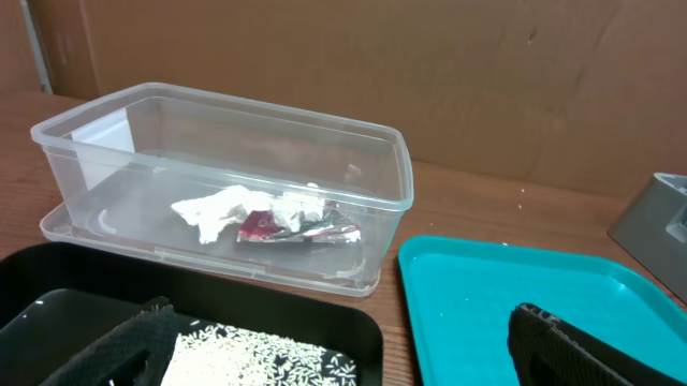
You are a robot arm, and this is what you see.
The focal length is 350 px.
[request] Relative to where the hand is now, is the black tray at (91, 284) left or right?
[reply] Pretty sure it's left.
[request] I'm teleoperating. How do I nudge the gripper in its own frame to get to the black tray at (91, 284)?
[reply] It's 19.6 centimetres left, 10.9 centimetres down and 13.8 centimetres forward in the gripper's frame.
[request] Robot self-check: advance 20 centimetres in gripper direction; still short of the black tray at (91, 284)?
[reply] No.
